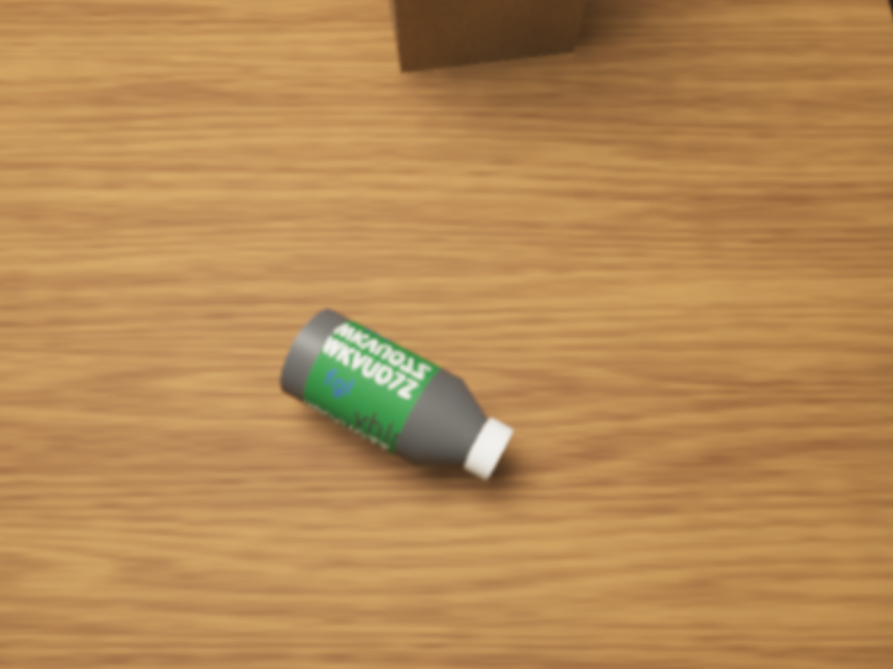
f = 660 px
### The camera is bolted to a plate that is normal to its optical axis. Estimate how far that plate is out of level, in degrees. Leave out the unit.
22

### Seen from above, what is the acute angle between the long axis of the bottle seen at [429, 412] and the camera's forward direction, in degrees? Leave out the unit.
60

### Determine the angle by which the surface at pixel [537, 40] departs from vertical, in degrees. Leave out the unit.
0

